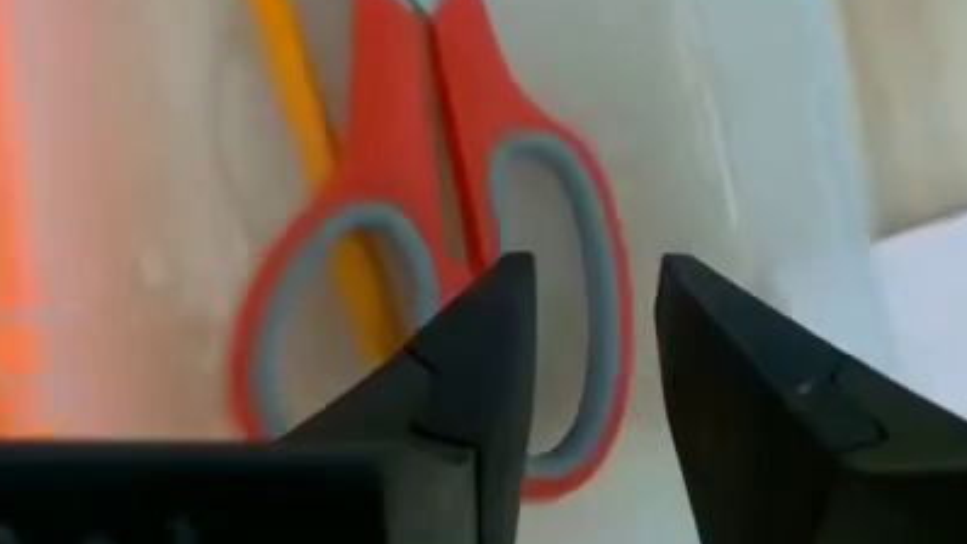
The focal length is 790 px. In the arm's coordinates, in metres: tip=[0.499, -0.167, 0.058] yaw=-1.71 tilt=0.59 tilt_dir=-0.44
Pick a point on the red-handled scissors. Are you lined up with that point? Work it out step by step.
Red-handled scissors: at (394, 103)
Going straight down, the gripper lands at: (527, 305)
Error right in the picture ≈ -0.028 m
Error up in the picture ≈ 0.036 m
Picture right, in the arm's axes = (cos(yaw), sin(yaw)) = (cos(-1.71), sin(-1.71)) = (-0.139, -0.990)
Picture up, in the arm's axes = (-sin(yaw), cos(yaw)) = (0.990, -0.139)
Move = error right × picture right + error up × picture up = -0.028 × (-0.139, -0.990) + 0.036 × (0.990, -0.139) = (0.040, 0.023) m
Goal = tip + move = (0.499, -0.167) + (0.040, 0.023) = (0.539, -0.144) m
Length of the move = √(0.040² + 0.023²) = 0.046 m
Lined up (within 0.02 m)? 0.046 ≥ 0.02, so no
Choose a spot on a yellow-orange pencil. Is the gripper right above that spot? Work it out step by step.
Yellow-orange pencil: at (268, 30)
Going straight down, the gripper lands at: (527, 305)
Error right in the picture ≈ -0.054 m
Error up in the picture ≈ 0.053 m
Picture right, in the arm's axes = (cos(yaw), sin(yaw)) = (cos(-1.71), sin(-1.71)) = (-0.139, -0.990)
Picture up, in the arm's axes = (-sin(yaw), cos(yaw)) = (0.990, -0.139)
Move = error right × picture right + error up × picture up = -0.054 × (-0.139, -0.990) + 0.053 × (0.990, -0.139) = (0.060, 0.046) m
Goal = tip + move = (0.499, -0.167) + (0.060, 0.046) = (0.559, -0.121) m
Length of the move = √(0.060² + 0.046²) = 0.076 m
Lined up (within 0.02 m)? 0.076 ≥ 0.02, so no
